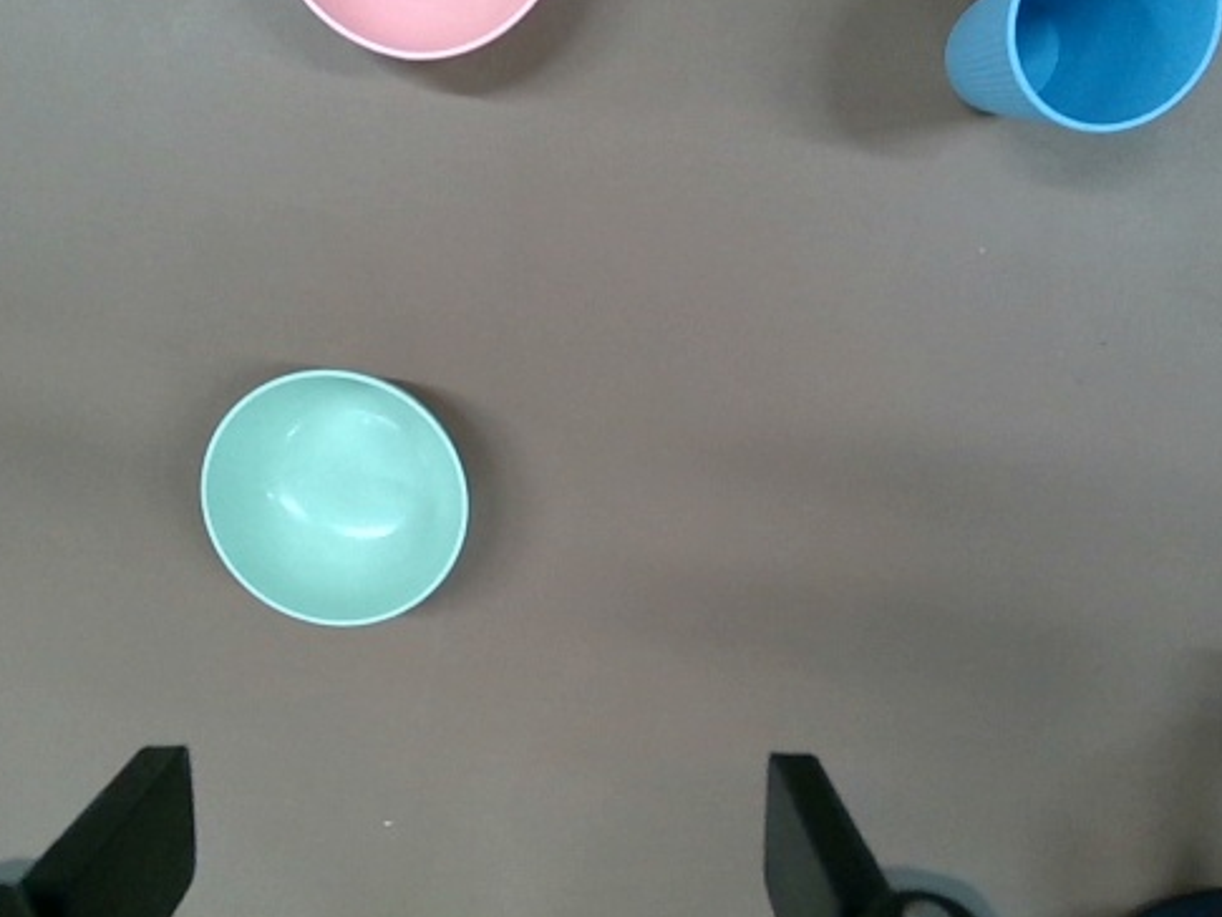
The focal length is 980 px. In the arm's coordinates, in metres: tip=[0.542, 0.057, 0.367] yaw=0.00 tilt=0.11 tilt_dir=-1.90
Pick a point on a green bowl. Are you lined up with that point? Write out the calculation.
Green bowl: at (331, 479)
Spot straight below the gripper: (550, 380)
Gap right in the picture ≈ -0.121 m
Gap up in the picture ≈ -0.054 m
Picture right, in the arm's axes = (cos(yaw), sin(yaw)) = (cos(0.00), sin(0.00)) = (1.000, 0.000)
Picture up, in the arm's axes = (-sin(yaw), cos(yaw)) = (0.000, 1.000)
Move = gap right × picture right + gap up × picture up = -0.121 × (1.000, 0.000) + (-0.054) × (0.000, 1.000) = (-0.121, -0.054) m
New position = tip + move = (0.542, 0.057) + (-0.121, -0.054) = (0.421, 0.003) m
Length of the move = √((-0.121)² + (-0.054)²) = 0.133 m
Lined up (within 0.02 m)? 0.133 ≥ 0.02, so no
